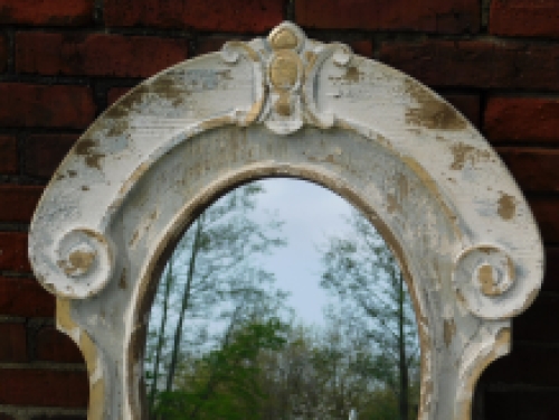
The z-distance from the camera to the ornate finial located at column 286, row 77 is 1.3 m.
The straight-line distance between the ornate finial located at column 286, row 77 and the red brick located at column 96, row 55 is 0.3 m.
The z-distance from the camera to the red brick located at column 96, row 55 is 1.5 m.
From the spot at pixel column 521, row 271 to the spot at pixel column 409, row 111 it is 0.2 m.
